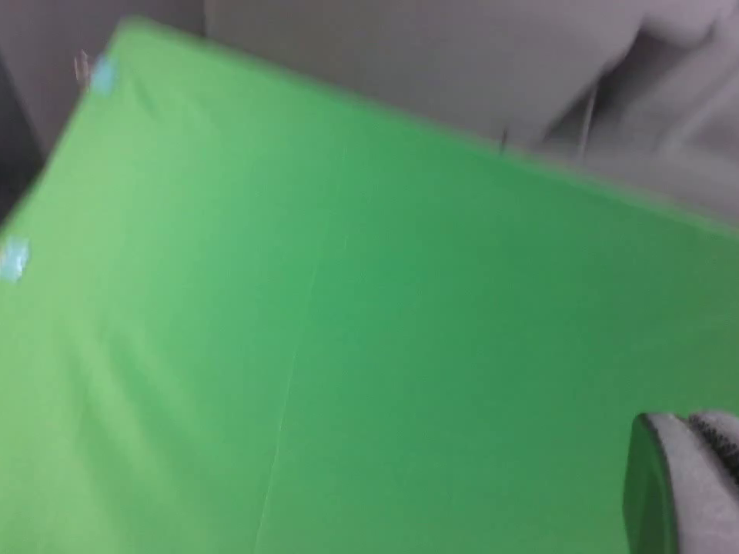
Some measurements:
In the comparison between point x=545, y=54 and point x=200, y=386, the closer to the camera is point x=200, y=386.
The distance between the camera and point x=13, y=360 comes out to 17.6 inches.
Measured point to point, point x=216, y=326 and point x=200, y=386 are 1.7 inches apart.
The straight-line distance between point x=545, y=54 and point x=13, y=360 is 46.3 inches.
Point x=147, y=38 sits 21.9 inches from the camera.
Seen from the camera, point x=216, y=326 lies at a depth of 19.1 inches.
